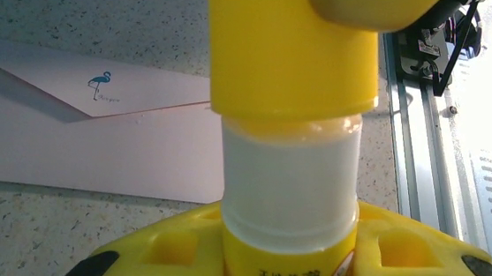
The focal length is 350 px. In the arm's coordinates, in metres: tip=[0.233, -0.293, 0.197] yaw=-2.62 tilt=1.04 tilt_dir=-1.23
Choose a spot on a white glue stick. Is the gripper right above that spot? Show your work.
White glue stick: at (291, 185)
Going straight down, the gripper lands at: (287, 218)
Gap right in the image ≈ -0.012 m
Gap up in the image ≈ -0.002 m
Image right, in the arm's axes = (cos(yaw), sin(yaw)) = (cos(-2.62), sin(-2.62)) = (-0.867, -0.498)
Image up, in the arm's axes = (-sin(yaw), cos(yaw)) = (0.498, -0.867)
Move = gap right × image right + gap up × image up = -0.012 × (-0.867, -0.498) + (-0.002) × (0.498, -0.867) = (0.009, 0.008) m
New position = tip + move = (0.233, -0.293) + (0.009, 0.008) = (0.242, -0.285) m
Distance to move = √(0.009² + 0.008²) = 0.012 m
Lined up (within 0.02 m)? 0.012 < 0.02, so yes
